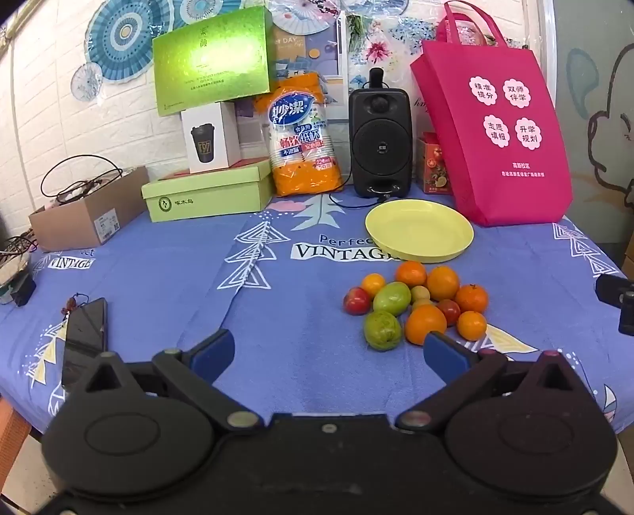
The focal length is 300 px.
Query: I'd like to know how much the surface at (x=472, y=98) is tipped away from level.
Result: 55°
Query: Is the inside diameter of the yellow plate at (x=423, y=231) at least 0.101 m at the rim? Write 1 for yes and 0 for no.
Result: 1
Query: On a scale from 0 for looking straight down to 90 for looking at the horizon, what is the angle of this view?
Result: 56°
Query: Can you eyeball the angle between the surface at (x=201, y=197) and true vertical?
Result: 6°
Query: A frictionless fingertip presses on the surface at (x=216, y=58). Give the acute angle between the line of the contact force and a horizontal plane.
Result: 5°
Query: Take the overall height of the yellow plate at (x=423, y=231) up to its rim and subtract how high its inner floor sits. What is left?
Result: 0.017 m
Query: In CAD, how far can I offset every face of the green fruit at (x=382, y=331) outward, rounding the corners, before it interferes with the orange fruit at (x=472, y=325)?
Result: 0.062 m
